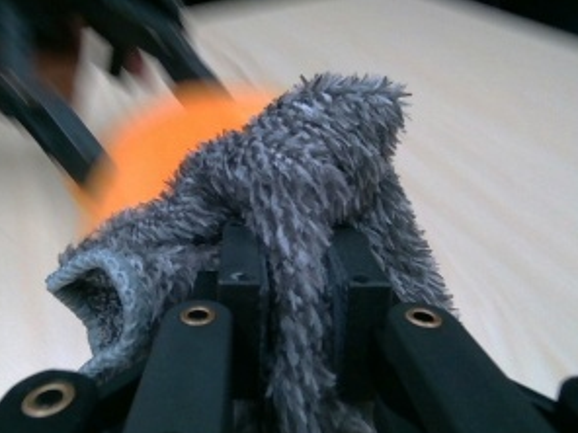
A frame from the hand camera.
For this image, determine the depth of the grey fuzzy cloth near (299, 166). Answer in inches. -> 3.4 in
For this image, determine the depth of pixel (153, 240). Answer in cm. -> 8.7 cm
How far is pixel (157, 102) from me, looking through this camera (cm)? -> 37.1 cm
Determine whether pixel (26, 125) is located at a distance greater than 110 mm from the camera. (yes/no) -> yes
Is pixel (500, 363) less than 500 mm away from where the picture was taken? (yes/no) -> yes
